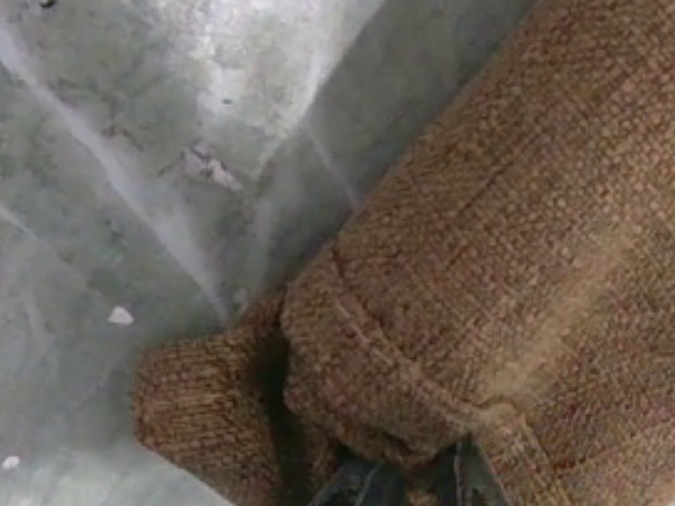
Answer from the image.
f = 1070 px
From the look of it, the surface at (338, 393) is 11.8 cm from the camera.
The segment joining the surface at (137, 115) and the surface at (142, 221) has a length of 1.3 cm.
Relative to the camera, the surface at (353, 159) sits at a depth of 12.8 cm.
From the lens, the surface at (500, 447) is about 12.8 cm away.
From where the picture was taken, the surface at (137, 115) is about 11.4 cm away.
From the lens, the surface at (549, 40) is about 11.2 cm away.
The actual distance between the surface at (500, 447) and the surface at (353, 159) is close to 3.9 cm.
